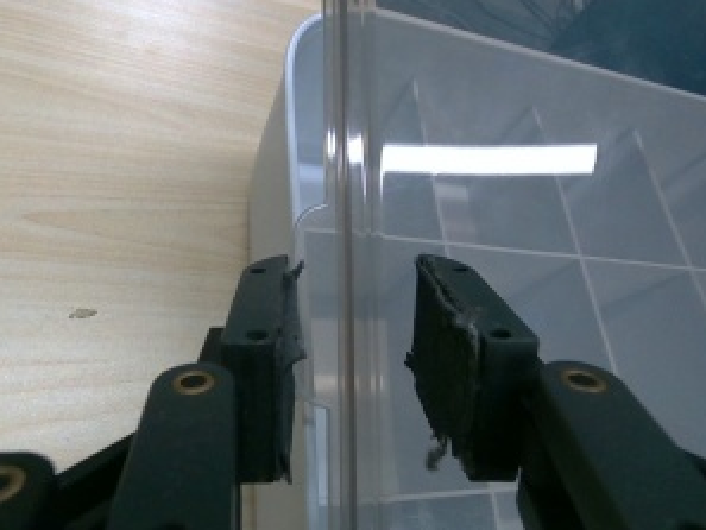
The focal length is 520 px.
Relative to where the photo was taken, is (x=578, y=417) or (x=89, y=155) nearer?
(x=578, y=417)

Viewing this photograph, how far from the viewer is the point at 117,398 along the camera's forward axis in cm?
16.9

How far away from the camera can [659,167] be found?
243 mm

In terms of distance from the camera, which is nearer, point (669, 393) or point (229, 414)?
point (229, 414)

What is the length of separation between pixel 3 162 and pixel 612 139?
25.0cm

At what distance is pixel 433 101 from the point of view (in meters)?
0.205

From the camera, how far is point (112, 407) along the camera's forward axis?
0.549 feet

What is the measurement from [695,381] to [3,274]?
270 mm

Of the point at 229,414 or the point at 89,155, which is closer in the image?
the point at 229,414

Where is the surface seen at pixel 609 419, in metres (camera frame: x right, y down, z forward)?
(0.031, 0.019, 0.065)

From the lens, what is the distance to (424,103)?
0.204 m

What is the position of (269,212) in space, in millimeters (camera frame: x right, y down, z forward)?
(-27, -17, 164)

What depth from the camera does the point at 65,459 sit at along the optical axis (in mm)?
156

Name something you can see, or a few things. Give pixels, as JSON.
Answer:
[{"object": "box wall", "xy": [272, 191]}]

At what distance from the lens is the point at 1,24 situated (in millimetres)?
203

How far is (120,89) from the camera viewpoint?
0.215 meters

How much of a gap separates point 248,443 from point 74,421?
0.383 feet
